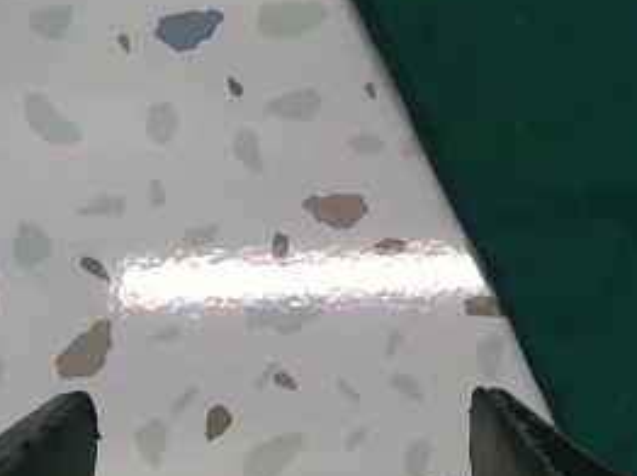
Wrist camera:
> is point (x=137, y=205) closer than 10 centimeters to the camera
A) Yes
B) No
B)
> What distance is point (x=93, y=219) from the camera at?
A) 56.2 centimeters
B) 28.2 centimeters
B)
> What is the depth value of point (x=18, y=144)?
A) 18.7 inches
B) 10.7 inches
B)
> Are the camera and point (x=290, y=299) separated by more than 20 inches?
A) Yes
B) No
B)
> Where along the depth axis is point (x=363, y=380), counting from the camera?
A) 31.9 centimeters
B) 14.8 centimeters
A)
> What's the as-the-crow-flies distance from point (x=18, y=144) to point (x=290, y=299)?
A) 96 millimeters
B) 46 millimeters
A)
